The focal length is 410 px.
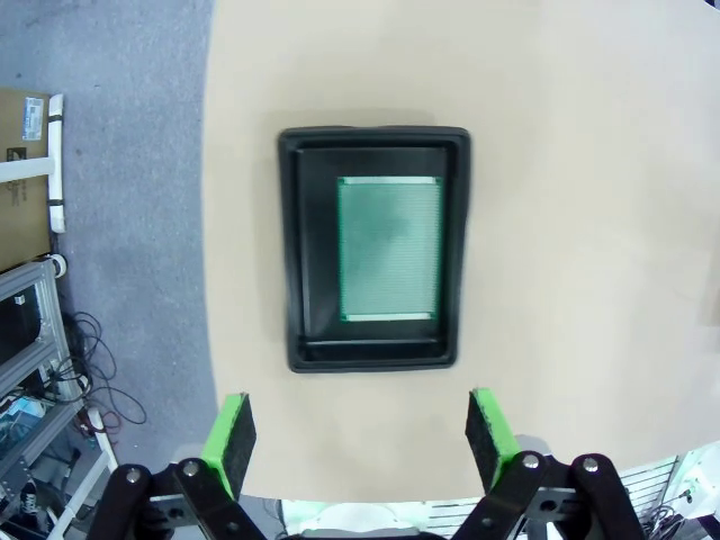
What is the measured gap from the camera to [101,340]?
1.313 metres

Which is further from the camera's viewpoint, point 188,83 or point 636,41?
point 188,83

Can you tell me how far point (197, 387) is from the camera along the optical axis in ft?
4.484

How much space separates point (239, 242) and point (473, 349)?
225 mm

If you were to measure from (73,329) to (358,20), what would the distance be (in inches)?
61.19

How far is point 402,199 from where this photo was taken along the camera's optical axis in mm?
313

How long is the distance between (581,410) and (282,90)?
1.406 feet

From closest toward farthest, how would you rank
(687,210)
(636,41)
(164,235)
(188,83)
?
(636,41), (687,210), (188,83), (164,235)

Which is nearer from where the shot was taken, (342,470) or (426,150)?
(426,150)

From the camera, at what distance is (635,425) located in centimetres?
39.7

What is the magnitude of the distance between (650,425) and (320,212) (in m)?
0.477

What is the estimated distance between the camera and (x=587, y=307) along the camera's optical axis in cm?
34.6

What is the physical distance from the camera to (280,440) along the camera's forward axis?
383 millimetres

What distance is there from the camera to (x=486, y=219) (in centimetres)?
32.0

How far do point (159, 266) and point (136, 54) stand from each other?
27.92 inches

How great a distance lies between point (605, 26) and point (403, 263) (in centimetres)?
29.0

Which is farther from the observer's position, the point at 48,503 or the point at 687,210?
the point at 48,503

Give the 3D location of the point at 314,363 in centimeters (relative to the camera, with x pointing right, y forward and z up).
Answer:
(-3.7, 32.5, -7.2)

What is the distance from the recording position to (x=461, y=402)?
373 mm

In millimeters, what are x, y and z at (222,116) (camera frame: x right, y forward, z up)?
(-109, 291, 125)

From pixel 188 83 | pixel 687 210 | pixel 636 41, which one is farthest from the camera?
pixel 188 83

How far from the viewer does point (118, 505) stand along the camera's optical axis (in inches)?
3.20

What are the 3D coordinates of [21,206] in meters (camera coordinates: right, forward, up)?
(-1.127, 1.003, 0.231)
